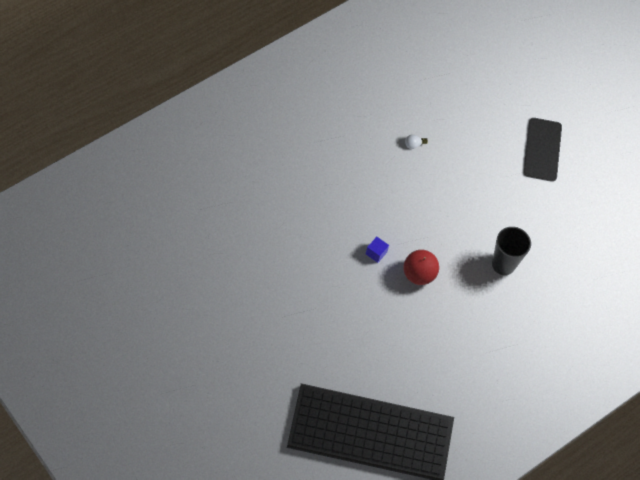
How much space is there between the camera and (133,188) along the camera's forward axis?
121.88 inches

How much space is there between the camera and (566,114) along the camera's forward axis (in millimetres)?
3279

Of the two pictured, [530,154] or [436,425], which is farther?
[530,154]

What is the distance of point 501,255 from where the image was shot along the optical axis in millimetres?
3007

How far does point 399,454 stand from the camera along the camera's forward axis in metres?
2.869

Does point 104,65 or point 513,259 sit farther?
point 104,65

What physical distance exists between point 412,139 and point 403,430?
0.639m

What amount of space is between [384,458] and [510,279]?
0.476m

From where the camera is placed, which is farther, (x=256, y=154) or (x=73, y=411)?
(x=256, y=154)

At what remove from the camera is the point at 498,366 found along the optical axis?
2991 millimetres

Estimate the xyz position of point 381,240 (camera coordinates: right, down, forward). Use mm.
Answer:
(123, 1, 3058)

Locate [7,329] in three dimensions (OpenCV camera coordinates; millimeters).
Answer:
(-599, 172, 2928)

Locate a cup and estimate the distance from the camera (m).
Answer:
(510, 249), 3.084 m

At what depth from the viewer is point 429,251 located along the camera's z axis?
3.033 m

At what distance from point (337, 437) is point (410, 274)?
0.365m

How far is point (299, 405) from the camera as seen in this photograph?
289.8 centimetres

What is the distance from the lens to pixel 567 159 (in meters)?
3.227

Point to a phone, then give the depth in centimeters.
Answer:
(543,149), 322.3 centimeters

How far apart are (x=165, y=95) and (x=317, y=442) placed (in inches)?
54.83
